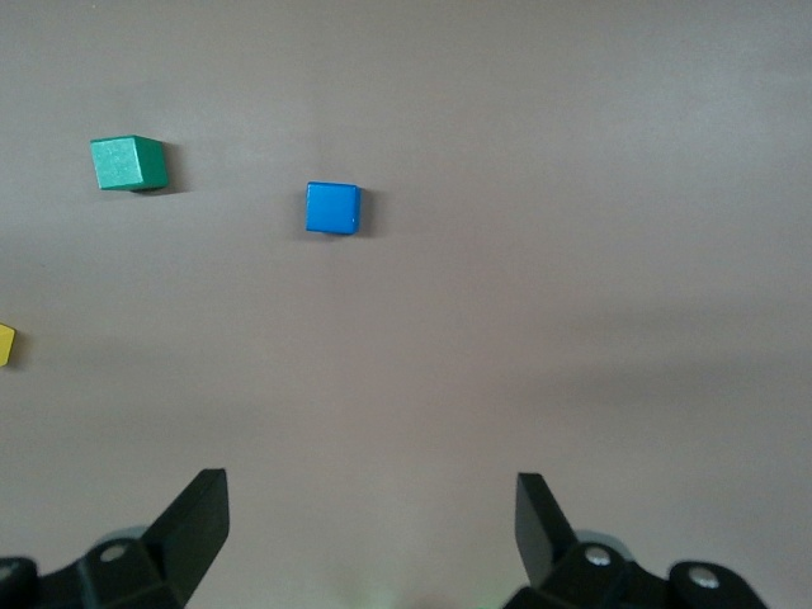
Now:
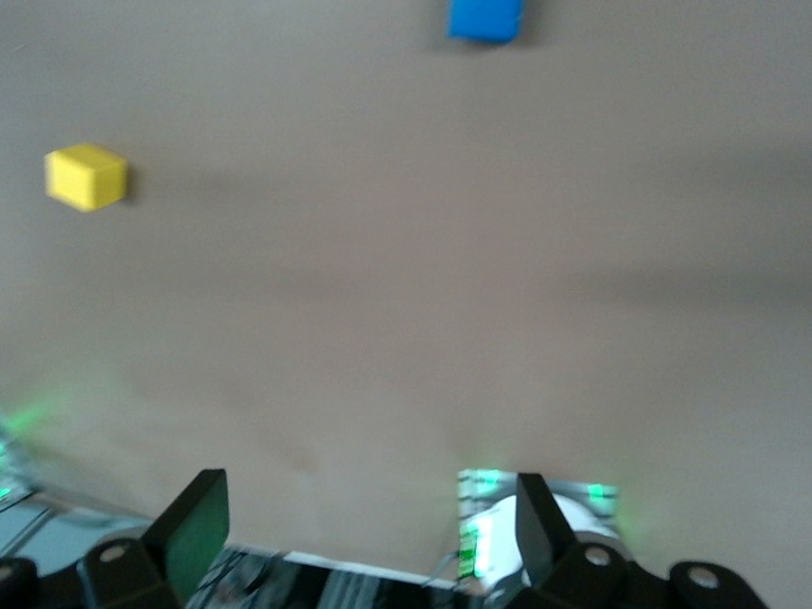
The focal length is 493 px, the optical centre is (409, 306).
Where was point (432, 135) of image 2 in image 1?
[299, 301]
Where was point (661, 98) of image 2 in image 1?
[466, 271]
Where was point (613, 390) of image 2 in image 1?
[473, 510]
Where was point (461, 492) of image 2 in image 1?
out of view
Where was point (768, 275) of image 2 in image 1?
[568, 397]
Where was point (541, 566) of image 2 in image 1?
on the gripper
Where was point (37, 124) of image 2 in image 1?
out of view
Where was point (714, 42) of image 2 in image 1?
[493, 235]
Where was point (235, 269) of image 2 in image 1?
[118, 426]
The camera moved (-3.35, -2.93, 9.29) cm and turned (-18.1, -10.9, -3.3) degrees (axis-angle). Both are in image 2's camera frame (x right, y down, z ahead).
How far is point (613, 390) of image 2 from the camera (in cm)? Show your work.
In image 1: (473, 510)
Lens distortion: small
Without the rotation = (473, 510) rotated by (18.1, 10.9, 3.3) degrees = (557, 354)
Shift in x = 557 − 613 = -56 px
Pixels from centre = 557 − 409 = 148 px
Depth = (focal length × move right − pixels from centre × move ahead) / shift = (493 × (-3.35) − 148 × 9.29) / (-56) = (-1651.55 − 1374.92) / (-56) = -3026.47 / (-56) = 54.0 cm
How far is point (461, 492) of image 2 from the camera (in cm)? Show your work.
In image 1: out of view, so can't triangulate
Depth ≈ 66.0 cm
